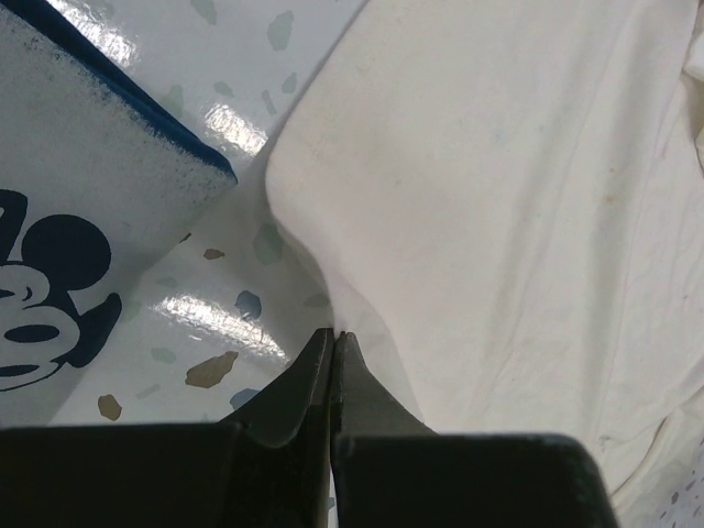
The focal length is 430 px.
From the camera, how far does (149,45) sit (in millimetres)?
161

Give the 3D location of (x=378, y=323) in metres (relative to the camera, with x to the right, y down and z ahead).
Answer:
(0.011, 0.032, 0.242)

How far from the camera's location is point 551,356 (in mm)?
333

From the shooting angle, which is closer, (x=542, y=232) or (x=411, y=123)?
(x=411, y=123)

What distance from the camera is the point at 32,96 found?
0.131 metres

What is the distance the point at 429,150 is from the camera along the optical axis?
9.02 inches

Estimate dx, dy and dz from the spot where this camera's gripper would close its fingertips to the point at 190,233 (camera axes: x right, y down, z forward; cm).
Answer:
(-6.5, -3.9, 3.8)

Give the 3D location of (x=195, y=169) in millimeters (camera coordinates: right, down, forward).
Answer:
(-59, -35, 153)

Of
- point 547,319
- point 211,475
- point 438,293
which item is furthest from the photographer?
point 547,319

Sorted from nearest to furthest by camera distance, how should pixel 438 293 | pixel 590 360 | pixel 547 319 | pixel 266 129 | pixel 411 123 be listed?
pixel 266 129 < pixel 411 123 < pixel 438 293 < pixel 547 319 < pixel 590 360

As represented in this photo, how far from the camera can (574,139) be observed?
278 millimetres

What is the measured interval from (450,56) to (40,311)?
212 mm

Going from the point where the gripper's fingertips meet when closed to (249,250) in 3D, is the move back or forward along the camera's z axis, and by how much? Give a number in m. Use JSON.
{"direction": "forward", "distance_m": 0.052}

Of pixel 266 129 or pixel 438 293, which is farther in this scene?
pixel 438 293

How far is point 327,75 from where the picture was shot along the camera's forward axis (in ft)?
0.638

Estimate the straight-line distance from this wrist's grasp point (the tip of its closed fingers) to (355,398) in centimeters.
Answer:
6.3

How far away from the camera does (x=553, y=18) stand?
24.3cm

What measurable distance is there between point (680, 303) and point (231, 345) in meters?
0.417

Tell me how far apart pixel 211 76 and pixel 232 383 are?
142 millimetres

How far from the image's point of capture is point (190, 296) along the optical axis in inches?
7.62

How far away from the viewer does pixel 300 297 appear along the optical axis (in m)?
0.219

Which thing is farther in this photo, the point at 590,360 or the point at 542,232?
the point at 590,360

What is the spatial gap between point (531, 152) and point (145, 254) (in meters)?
0.224

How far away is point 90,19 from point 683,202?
0.426 metres

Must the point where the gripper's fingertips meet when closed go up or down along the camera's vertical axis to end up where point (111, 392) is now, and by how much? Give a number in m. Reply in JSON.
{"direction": "down", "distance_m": 0.031}

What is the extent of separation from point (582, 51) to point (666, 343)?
0.305 m

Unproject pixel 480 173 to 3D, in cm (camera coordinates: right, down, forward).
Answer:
(7.1, -5.5, 25.0)
